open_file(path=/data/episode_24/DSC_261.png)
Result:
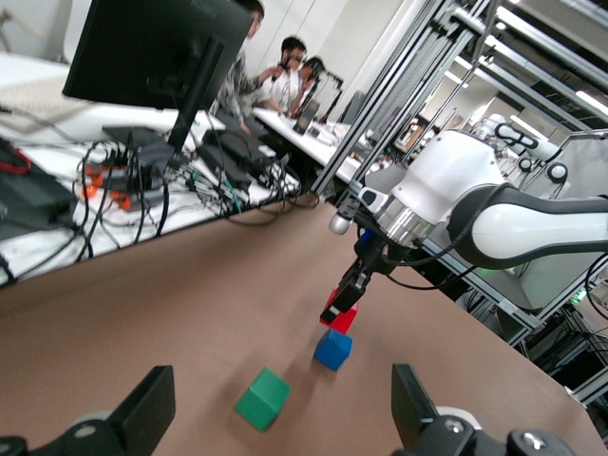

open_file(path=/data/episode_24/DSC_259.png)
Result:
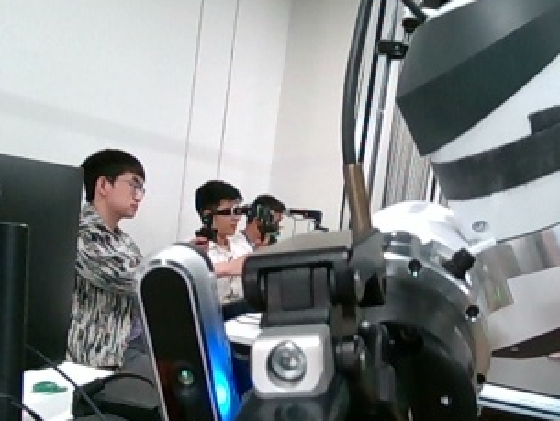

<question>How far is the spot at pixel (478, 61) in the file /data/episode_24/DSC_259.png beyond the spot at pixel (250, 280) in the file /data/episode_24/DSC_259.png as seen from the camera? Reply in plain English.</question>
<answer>The depth offset of the spot at pixel (478, 61) in the file /data/episode_24/DSC_259.png relative to the spot at pixel (250, 280) in the file /data/episode_24/DSC_259.png is 156 mm.</answer>
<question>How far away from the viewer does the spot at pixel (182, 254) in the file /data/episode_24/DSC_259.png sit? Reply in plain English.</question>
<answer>The spot at pixel (182, 254) in the file /data/episode_24/DSC_259.png lies at roughly 264 mm from the camera.</answer>
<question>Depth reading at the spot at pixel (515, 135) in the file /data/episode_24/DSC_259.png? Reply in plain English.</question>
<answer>From the lens, the spot at pixel (515, 135) in the file /data/episode_24/DSC_259.png is about 334 mm away.</answer>
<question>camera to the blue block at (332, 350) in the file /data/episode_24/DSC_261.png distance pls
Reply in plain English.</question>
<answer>The camera is separated from the blue block at (332, 350) in the file /data/episode_24/DSC_261.png by 633 mm.</answer>
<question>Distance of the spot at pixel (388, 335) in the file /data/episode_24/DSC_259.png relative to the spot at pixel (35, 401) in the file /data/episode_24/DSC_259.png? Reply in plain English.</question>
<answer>A string stretched from the spot at pixel (35, 401) in the file /data/episode_24/DSC_259.png to the spot at pixel (388, 335) in the file /data/episode_24/DSC_259.png would measure 1163 mm.</answer>
